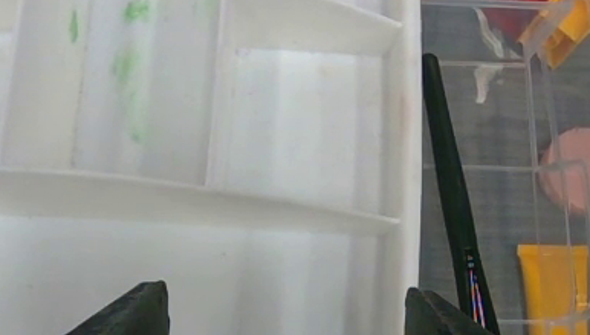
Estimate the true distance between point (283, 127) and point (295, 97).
~1.1 centimetres
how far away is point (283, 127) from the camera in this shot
~21.7 centimetres
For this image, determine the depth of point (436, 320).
~11.4 centimetres
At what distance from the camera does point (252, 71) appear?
~22.3 centimetres
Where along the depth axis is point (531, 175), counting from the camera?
~43.3 centimetres
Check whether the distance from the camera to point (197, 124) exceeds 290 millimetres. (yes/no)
no
